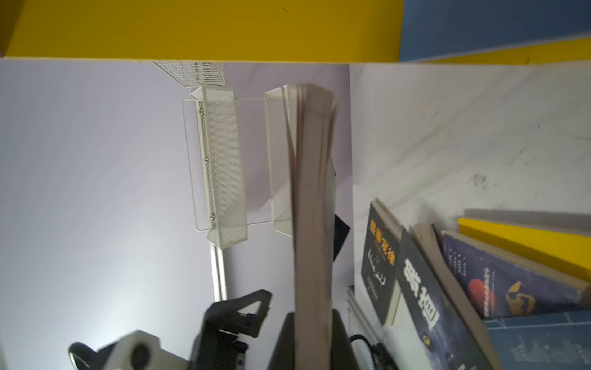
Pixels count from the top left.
How far away from the viewer does point (412,294) sit in cm? Digits only. -> 38.8
How far from the camera would you say point (204,302) is in cm? Digits only. -> 71.3
What's the as-the-crow-flies distance from point (246,155) to point (41,246) in cm? Digits only. -> 53.4
